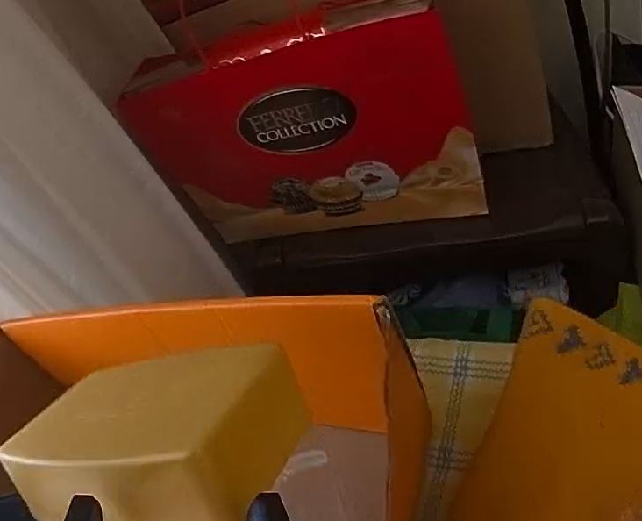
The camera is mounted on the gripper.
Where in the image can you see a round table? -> I don't see the round table anywhere in the frame.
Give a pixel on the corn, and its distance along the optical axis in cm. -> I can't see the corn here.
Depth check: which is nearer the camera, point (260,91) or point (485,470)? -> Point (485,470).
Compute the depth of point (495,103) in camera coordinates. Give it in cm. -> 56.9 centimetres.
quick q: the bench @ (447,387) under 40 centimetres from the cam? -> Yes.
